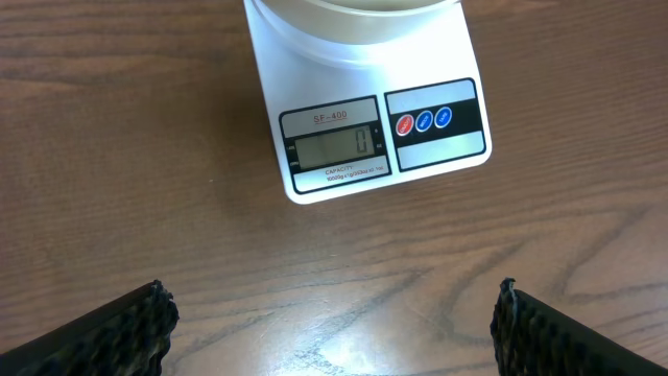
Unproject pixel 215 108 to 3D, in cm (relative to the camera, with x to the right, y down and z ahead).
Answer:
(-8.5, -5.6, 23.7)

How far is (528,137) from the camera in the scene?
264 millimetres

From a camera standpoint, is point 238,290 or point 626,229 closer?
point 238,290

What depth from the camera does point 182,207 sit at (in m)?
0.229

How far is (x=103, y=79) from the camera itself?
23.1 centimetres

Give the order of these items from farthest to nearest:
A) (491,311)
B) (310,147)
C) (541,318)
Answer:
(491,311) > (310,147) > (541,318)

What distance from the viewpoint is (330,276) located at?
0.237 metres

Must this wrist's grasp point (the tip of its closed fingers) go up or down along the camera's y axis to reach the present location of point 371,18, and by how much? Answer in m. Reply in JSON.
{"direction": "up", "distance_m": 0.110}

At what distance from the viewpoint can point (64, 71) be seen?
0.228 m

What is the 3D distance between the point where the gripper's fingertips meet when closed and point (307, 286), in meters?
0.145

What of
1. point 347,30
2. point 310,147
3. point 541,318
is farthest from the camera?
point 310,147

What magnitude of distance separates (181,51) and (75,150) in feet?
0.319

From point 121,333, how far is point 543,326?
96 millimetres

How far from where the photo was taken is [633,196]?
0.270 m

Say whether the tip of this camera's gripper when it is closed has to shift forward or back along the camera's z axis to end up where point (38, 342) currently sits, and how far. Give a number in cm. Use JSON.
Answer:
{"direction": "back", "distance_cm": 3.4}

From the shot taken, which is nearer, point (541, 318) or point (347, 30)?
point (541, 318)

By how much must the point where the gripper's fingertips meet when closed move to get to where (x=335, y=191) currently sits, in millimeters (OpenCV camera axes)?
(0, -31, 132)

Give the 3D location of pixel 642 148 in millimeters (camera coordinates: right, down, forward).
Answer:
(250, -32, 275)

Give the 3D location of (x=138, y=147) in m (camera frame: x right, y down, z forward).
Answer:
(-0.135, -0.028, 0.229)

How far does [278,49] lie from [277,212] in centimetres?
10.9

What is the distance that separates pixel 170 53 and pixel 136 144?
6.8 cm

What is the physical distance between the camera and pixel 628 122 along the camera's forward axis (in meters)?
0.275

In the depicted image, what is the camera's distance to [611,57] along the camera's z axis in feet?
0.916

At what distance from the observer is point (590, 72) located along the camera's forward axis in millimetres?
276

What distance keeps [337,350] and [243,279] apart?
0.081 meters

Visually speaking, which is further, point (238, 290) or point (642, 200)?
point (642, 200)

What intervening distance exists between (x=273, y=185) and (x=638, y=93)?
307 mm
